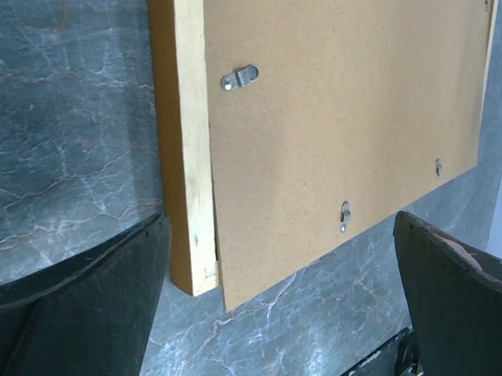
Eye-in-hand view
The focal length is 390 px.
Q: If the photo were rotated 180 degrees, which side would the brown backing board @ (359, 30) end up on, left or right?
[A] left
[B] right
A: [A]
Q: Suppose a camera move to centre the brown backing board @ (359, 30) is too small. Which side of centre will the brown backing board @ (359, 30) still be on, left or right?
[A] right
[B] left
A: [A]
